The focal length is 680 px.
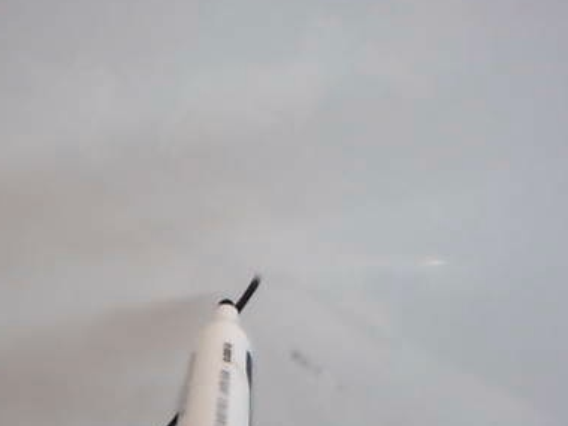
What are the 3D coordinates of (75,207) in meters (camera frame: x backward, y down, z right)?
(-0.236, -0.002, -0.073)

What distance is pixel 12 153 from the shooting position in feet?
0.796

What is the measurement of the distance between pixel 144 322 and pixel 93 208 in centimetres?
4.3

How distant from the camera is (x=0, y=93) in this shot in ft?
0.804

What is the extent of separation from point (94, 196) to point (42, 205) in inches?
0.85

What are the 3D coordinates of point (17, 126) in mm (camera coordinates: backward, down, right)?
(-242, -31, -95)

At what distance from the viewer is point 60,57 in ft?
0.783

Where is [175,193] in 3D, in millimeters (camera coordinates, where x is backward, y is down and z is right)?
(-226, -6, -36)

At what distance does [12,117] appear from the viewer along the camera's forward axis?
0.797 feet

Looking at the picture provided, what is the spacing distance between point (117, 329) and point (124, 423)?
3.6 centimetres

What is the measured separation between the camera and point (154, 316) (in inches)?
9.06

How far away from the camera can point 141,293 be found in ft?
0.757

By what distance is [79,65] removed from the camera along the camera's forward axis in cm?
23.6

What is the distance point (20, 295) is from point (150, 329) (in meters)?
0.056

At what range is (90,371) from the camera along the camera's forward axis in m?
0.240

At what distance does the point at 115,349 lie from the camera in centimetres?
23.5
